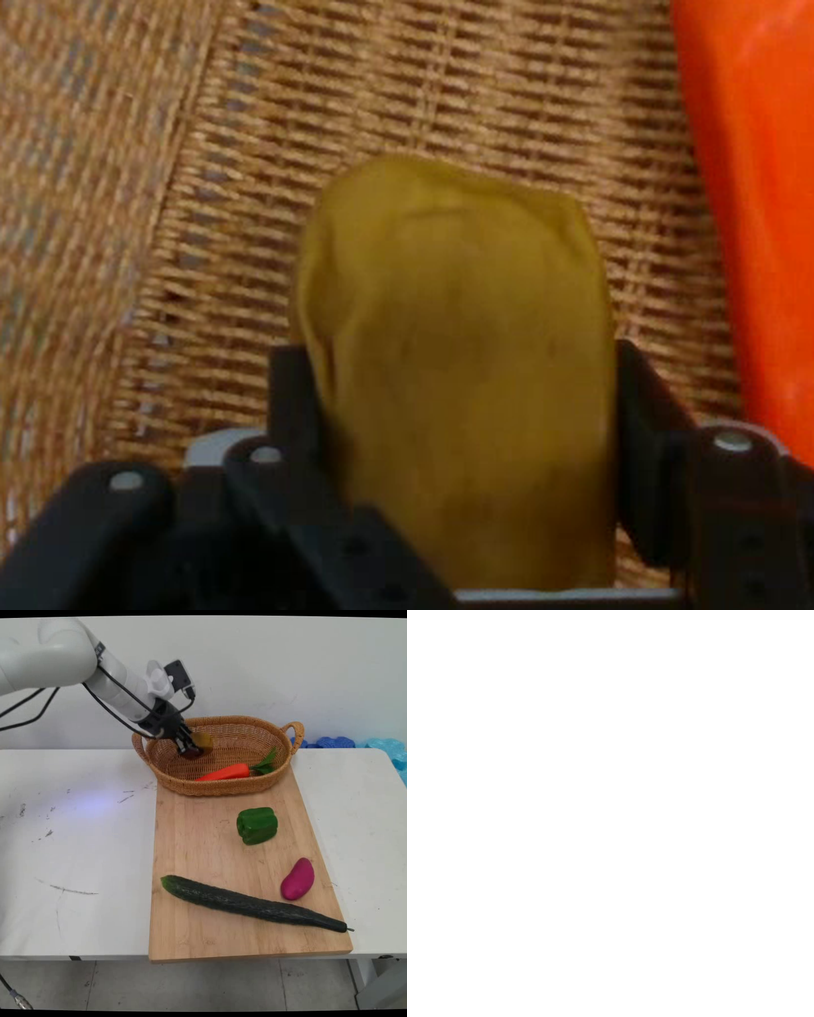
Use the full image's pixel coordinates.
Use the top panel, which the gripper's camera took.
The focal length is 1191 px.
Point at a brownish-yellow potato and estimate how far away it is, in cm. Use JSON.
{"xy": [457, 372], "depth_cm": 17.1}
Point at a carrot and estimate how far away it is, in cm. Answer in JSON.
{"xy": [783, 194], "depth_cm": 23.6}
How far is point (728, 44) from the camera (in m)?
0.246
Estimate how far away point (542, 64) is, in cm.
29.4
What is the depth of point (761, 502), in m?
0.128
